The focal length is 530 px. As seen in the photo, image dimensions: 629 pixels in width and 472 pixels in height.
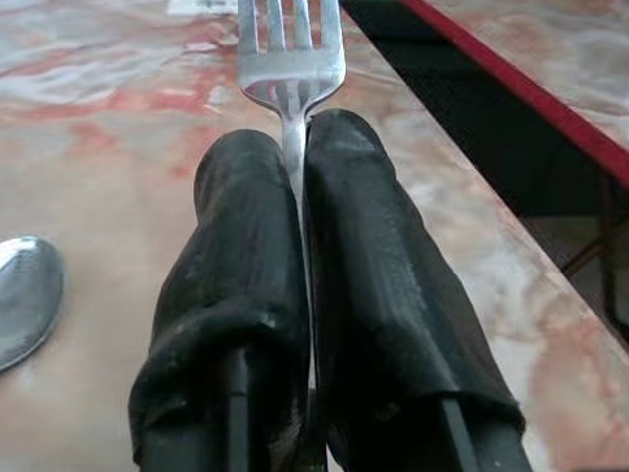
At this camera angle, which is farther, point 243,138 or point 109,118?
point 109,118

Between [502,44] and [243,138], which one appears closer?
[243,138]

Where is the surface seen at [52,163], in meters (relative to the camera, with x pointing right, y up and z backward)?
(-0.137, 0.038, -0.265)

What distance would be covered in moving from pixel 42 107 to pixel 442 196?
0.820ft

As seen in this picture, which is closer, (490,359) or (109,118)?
(490,359)

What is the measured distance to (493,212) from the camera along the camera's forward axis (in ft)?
0.87

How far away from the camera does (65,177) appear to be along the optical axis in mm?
254

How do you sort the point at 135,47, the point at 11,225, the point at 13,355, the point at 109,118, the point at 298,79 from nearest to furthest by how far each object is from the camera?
the point at 298,79 → the point at 13,355 → the point at 11,225 → the point at 109,118 → the point at 135,47

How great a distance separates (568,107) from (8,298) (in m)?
0.37

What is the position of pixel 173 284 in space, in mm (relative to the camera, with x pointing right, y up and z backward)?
(-21, -7, -77)

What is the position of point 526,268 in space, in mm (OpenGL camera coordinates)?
(92, -14, -232)

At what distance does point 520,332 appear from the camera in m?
0.20

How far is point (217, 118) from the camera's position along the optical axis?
324mm

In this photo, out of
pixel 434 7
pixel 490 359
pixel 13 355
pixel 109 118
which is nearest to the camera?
pixel 490 359

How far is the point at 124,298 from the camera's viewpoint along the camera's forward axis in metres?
0.19

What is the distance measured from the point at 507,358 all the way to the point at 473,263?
54 millimetres

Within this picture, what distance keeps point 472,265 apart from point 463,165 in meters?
0.09

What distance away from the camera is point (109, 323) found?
178mm

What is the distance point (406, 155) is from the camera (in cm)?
31.0

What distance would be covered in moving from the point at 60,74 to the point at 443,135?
273mm

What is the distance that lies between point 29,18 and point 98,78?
0.635ft

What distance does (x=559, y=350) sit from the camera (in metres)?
0.19

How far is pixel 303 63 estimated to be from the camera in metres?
0.12
